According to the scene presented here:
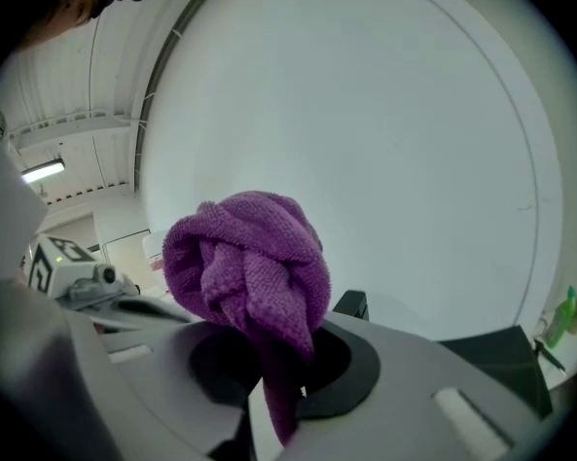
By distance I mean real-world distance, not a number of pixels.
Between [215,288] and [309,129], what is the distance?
1.045 ft

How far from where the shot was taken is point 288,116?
0.925 ft

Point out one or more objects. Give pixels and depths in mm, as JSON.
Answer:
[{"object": "faucet", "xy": [350, 304], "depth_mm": 236}, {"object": "cloth", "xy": [250, 265], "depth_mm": 66}]

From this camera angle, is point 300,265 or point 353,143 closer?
point 300,265

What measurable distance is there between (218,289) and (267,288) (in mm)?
22

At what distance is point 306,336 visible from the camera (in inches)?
2.34

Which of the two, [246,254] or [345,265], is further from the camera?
[345,265]

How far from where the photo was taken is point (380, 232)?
0.239m

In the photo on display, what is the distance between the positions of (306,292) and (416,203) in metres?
0.251

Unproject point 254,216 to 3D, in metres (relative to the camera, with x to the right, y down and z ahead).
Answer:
(-0.017, -0.007, 0.071)

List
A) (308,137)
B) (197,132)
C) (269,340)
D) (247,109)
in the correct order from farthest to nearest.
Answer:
(197,132)
(247,109)
(308,137)
(269,340)

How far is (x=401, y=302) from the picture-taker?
237 mm

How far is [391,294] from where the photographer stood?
24.7 cm

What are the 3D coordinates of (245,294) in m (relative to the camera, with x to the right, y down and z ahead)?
(-0.020, 0.030, 0.065)

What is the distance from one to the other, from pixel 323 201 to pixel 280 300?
25.7 cm

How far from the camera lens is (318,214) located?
30.3 centimetres

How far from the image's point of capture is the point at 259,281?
0.206 feet

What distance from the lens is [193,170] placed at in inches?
22.67
